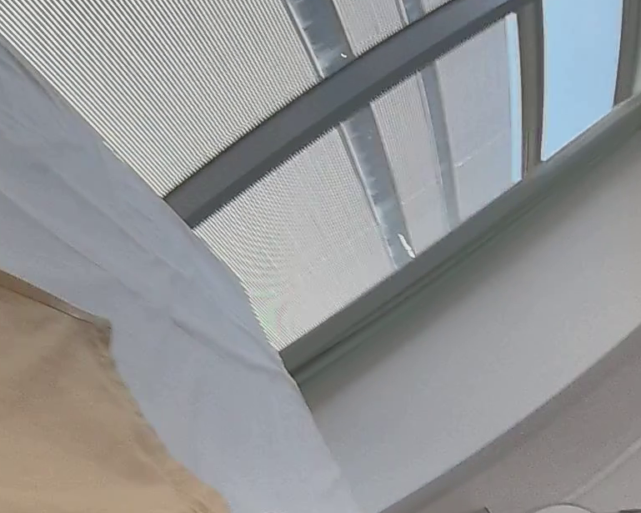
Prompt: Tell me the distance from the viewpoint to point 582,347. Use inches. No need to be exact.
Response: about 73in

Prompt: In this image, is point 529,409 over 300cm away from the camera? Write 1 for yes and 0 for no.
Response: 0

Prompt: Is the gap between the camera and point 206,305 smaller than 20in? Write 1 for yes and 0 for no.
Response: 0

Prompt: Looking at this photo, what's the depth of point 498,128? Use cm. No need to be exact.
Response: about 197cm

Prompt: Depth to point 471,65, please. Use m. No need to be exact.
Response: about 1.66m

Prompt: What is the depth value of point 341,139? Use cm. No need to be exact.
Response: about 153cm

